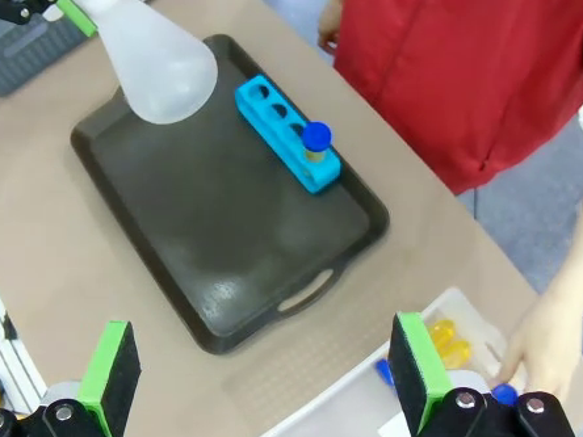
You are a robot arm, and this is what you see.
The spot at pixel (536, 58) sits 0.477 m from the camera.
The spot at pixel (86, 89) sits 0.688 m from the camera.
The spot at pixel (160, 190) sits 0.631 m from the camera.
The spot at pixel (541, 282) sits 1.475 m from the camera.
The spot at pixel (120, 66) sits 0.328 m from the camera.
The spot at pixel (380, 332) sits 0.578 m from the camera.
